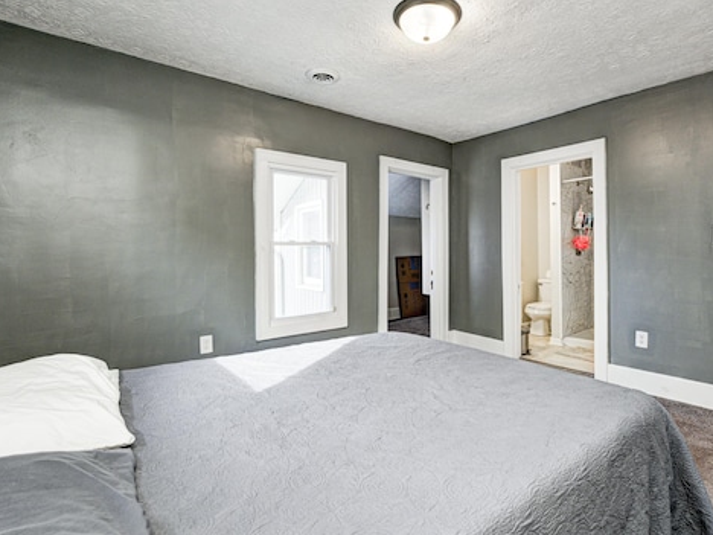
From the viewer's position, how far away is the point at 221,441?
1218 millimetres

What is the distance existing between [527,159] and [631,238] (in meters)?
1.24

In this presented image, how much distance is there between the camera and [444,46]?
2394 mm

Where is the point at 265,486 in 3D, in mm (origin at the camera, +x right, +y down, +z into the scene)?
(-203, 504, 971)

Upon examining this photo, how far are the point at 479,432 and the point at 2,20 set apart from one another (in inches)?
124

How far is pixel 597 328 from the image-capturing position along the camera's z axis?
11.2 feet

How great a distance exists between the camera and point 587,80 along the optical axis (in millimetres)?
2824

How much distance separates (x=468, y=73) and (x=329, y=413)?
8.18 feet

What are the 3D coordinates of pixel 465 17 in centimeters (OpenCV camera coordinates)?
(59, -135, 207)

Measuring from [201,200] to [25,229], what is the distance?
0.97 metres

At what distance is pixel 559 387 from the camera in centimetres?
153

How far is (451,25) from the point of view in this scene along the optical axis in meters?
2.01

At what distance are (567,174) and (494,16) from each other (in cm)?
356

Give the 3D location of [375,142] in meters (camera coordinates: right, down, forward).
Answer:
(0.20, -1.23, 3.89)

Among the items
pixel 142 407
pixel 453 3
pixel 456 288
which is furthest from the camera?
pixel 456 288

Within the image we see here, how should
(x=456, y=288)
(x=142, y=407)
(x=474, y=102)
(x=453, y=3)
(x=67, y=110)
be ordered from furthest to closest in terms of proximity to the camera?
(x=456, y=288), (x=474, y=102), (x=67, y=110), (x=453, y=3), (x=142, y=407)

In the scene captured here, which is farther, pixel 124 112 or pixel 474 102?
pixel 474 102

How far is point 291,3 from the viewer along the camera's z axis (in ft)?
6.65

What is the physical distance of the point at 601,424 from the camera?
121cm

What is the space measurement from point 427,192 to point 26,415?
167 inches

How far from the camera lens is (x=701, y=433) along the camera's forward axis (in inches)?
95.8

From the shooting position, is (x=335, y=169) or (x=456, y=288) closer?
(x=335, y=169)
